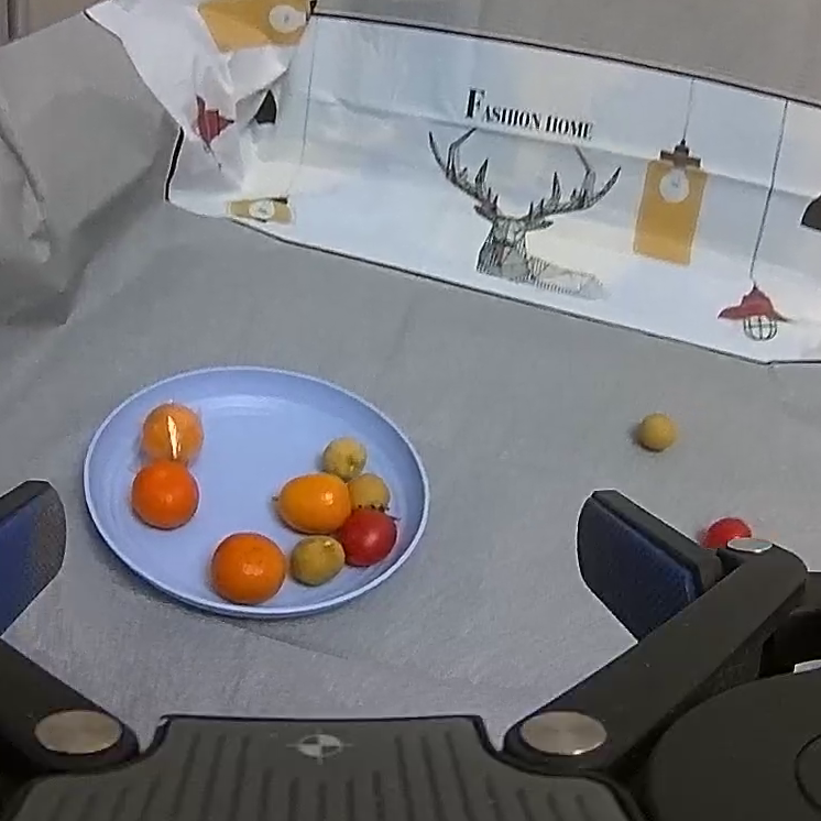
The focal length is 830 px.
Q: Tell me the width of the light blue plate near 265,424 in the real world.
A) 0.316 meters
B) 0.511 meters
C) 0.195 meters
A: C
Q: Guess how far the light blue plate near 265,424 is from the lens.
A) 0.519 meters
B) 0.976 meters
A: A
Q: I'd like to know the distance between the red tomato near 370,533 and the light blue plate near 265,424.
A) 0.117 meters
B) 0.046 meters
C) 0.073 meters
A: A
